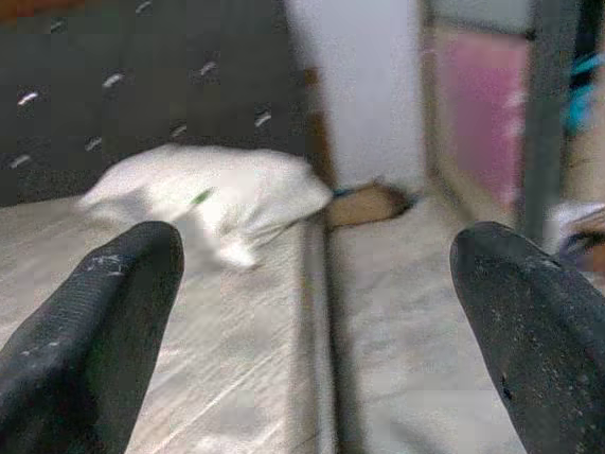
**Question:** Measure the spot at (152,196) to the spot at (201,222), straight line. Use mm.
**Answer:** approx. 187 mm

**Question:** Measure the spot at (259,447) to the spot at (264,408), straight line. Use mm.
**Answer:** approx. 54 mm

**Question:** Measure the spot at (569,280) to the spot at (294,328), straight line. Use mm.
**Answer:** approx. 657 mm

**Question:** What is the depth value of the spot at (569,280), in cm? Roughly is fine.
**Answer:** approx. 7 cm

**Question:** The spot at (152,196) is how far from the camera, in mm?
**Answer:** approx. 1009 mm

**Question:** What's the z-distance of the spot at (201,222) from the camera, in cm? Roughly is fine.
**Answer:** approx. 91 cm

